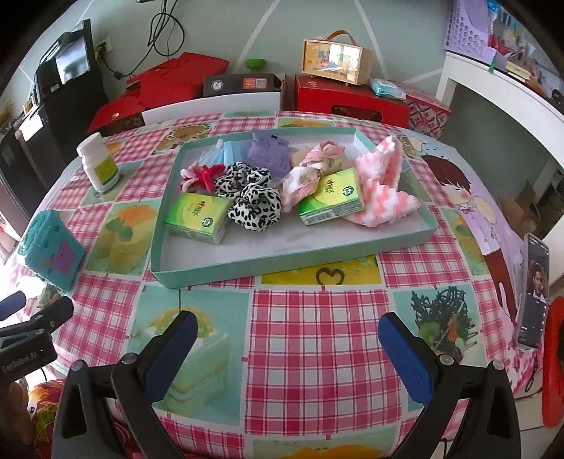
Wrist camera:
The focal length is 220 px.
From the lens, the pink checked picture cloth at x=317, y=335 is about 165 millimetres away.
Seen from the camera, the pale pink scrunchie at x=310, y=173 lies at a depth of 207 millimetres.
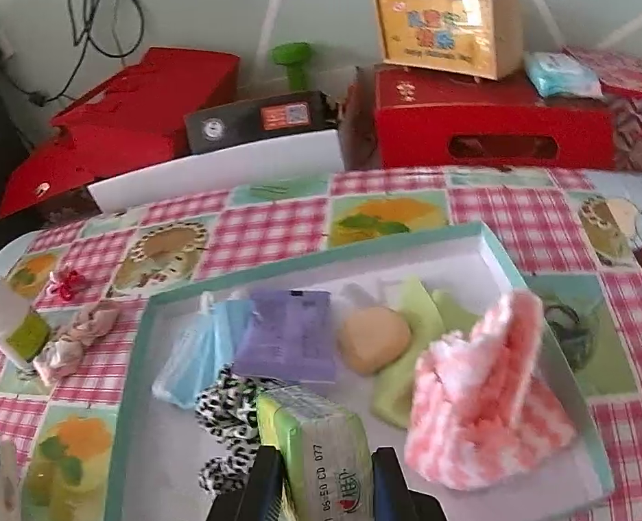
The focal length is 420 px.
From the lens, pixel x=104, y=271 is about 459 millimetres away.
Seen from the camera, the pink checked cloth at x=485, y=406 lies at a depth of 184 millimetres.
